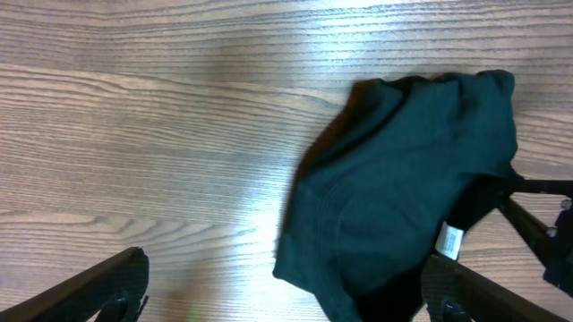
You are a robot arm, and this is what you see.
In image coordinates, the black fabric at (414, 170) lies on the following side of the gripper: right.
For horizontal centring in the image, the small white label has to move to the left.
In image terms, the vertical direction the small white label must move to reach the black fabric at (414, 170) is up.
